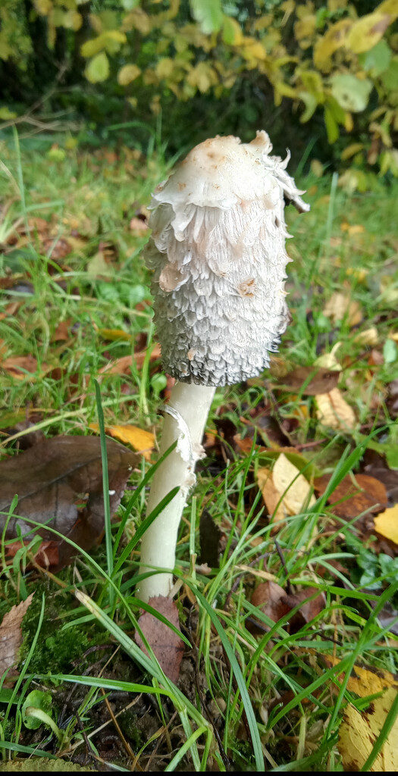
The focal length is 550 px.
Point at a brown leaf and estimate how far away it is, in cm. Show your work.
Location: (162, 636)
Edge pixels: (155, 596), (172, 680)
Apparent size = √((172 − 155)² + (680 − 596)²) = 86 px
Physical size ≈ 3.7 cm
Distance from the camera = focal length × physical size / apparent size = 550 × 3.7 / 86 = 23.7 cm
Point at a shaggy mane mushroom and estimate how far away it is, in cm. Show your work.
Location: (211, 301)
Edge pixels: (158, 592), (239, 139)
Apparent size = √((239 − 158)² + (592 − 139)²) = 460 px
Physical size ≈ 16.7 cm
Distance from the camera = focal length × physical size / apparent size = 550 × 16.7 / 460 = 20.0 cm
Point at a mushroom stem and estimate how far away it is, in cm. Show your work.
Location: (170, 477)
Edge pixels: (146, 600), (193, 384)
Apparent size = √((193 − 146)² + (600 − 384)²) = 221 px
Physical size ≈ 9.7 cm
Distance from the camera = focal length × physical size / apparent size = 550 × 9.7 / 221 = 24.1 cm
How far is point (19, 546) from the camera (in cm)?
25.0
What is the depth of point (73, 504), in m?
0.259
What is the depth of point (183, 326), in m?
0.202
